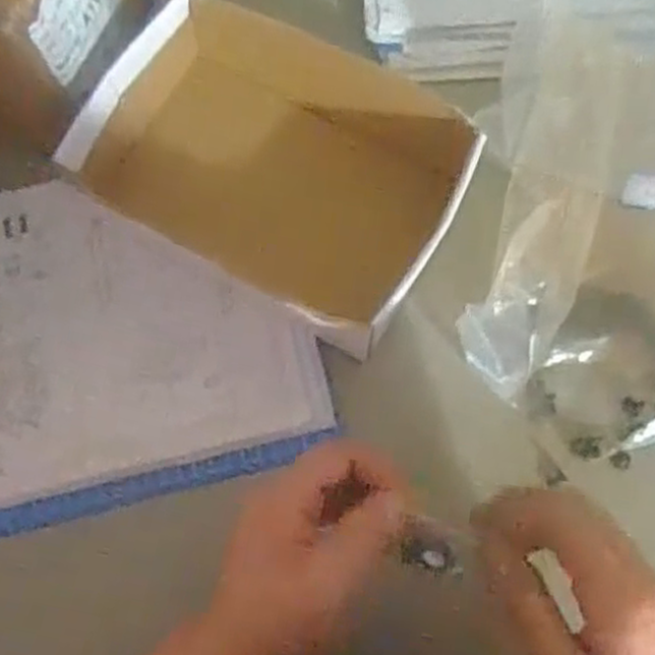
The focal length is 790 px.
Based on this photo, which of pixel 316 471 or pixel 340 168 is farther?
pixel 340 168

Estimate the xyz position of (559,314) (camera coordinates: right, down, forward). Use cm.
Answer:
(14.0, -0.8, 48.0)

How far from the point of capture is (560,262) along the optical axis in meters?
0.483

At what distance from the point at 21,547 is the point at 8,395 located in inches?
3.79

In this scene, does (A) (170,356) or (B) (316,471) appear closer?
(B) (316,471)

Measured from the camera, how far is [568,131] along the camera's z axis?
1.670ft

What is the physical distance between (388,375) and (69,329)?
0.210m

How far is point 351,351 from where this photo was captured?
506 millimetres

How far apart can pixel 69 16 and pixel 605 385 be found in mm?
404

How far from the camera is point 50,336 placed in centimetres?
51.9

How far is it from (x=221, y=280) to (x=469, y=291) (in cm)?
16.2

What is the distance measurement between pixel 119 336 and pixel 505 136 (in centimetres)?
28.2

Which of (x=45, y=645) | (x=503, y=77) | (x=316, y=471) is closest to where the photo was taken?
(x=316, y=471)

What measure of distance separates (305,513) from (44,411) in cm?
21.4

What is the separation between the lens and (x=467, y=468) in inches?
19.09

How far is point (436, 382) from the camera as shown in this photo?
50.4 cm

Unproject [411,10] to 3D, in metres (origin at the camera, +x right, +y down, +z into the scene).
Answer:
(0.061, -0.232, 0.575)

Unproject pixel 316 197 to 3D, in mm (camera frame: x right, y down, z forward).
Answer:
(-7, -88, 532)

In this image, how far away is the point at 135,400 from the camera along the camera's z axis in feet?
1.651

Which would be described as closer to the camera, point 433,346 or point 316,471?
point 316,471

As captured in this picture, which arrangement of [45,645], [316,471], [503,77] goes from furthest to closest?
[503,77] > [45,645] > [316,471]

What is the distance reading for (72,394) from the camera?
0.507 meters

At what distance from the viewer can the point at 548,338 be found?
1.558 ft
